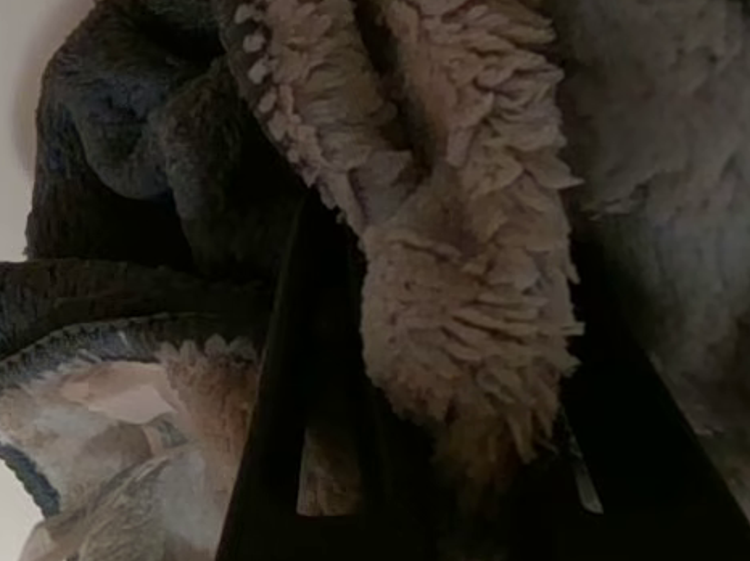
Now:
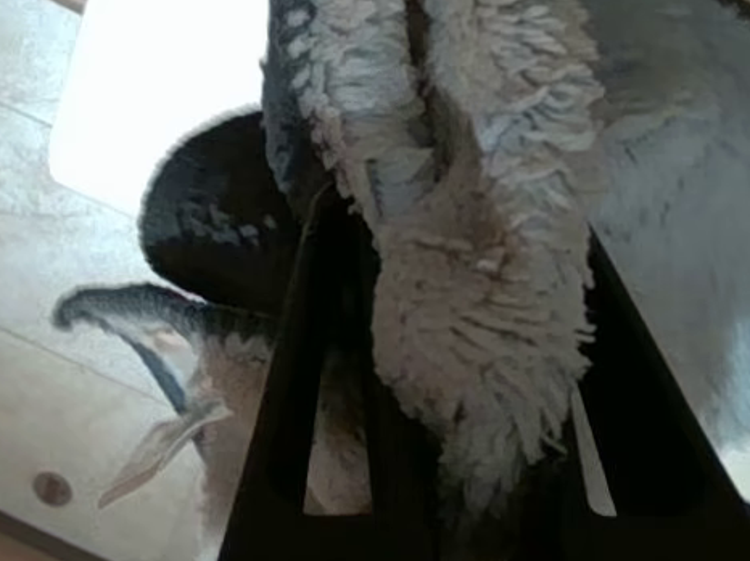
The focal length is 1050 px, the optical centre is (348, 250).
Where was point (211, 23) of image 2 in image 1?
out of view
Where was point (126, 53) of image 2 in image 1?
out of view
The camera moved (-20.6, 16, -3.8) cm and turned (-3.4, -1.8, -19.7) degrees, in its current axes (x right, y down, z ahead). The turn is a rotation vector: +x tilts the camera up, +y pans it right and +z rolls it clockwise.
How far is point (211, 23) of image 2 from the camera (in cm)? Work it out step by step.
Same point in image 1: out of view, so can't triangulate
Depth by eye ≈ 32.2 cm
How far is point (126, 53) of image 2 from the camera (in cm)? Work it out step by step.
Same point in image 1: out of view, so can't triangulate
Depth by eye ≈ 32.9 cm
